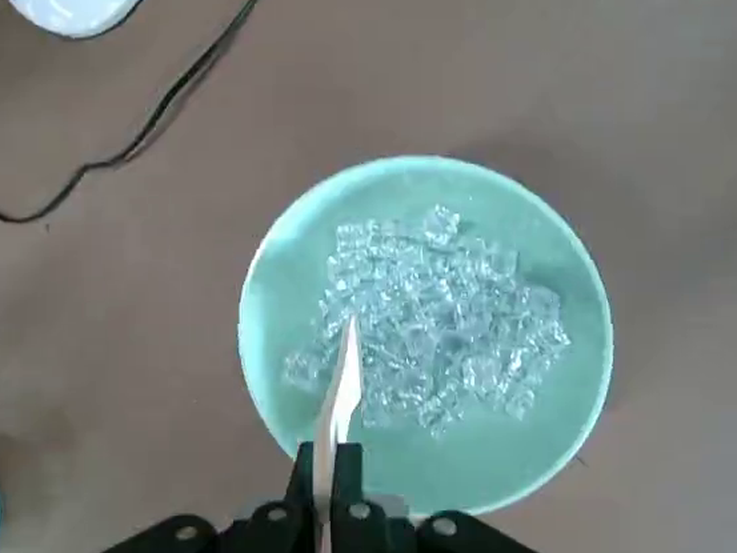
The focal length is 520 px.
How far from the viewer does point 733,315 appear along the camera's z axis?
0.327m

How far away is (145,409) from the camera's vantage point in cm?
43.2

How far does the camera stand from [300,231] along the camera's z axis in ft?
0.951

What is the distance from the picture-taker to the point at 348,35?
0.351 metres

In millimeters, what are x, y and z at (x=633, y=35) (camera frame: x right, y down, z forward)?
(161, -147, 314)

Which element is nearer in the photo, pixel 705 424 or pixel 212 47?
pixel 705 424

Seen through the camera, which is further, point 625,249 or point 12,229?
point 12,229

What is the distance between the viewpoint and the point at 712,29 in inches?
12.01

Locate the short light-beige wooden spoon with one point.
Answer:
(339, 387)

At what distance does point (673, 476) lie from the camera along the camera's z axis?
1.151 ft

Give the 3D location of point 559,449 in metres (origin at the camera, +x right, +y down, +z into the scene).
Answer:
(0.099, 0.090, 0.266)

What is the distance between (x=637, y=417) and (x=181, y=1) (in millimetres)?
434

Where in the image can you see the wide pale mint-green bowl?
(561, 288)

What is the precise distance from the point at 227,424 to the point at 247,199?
18.3 centimetres

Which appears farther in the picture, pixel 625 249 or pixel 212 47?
pixel 212 47

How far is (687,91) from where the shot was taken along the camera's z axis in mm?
313

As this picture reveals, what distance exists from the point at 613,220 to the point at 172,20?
13.33 inches

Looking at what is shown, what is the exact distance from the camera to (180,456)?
433 millimetres

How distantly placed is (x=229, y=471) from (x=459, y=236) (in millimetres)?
274
